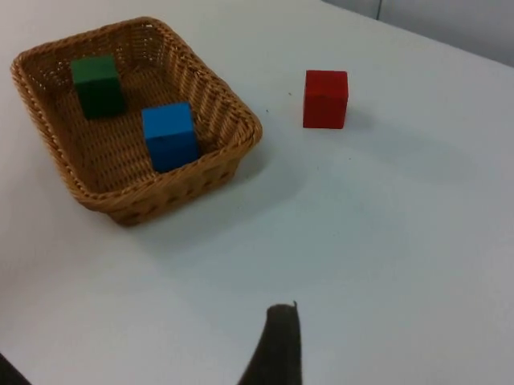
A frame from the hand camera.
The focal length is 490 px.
With a close-up lens at one fixed working distance, which of the red cube located at (324, 98) or the basket located at (242, 128) would take more scanning to image completely? -> the basket
Is the red cube located at (324, 98) more likely than the basket located at (242, 128) to fit entirely within the robot hand? -> yes
